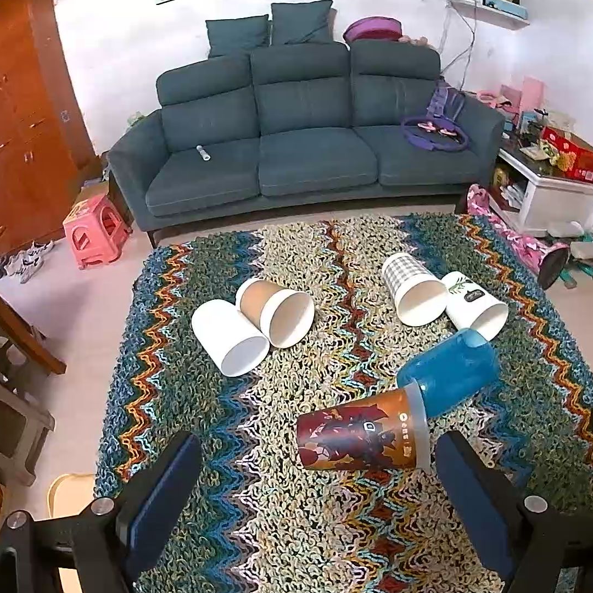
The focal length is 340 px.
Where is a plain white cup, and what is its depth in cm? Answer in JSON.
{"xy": [227, 335], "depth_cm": 36.0}
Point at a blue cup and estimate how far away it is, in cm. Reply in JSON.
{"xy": [449, 372], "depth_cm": 31.5}
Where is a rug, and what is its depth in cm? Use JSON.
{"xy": [281, 563], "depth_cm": 26.2}
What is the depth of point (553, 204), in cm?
131.3
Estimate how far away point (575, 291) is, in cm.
131.2
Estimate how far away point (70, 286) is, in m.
1.546
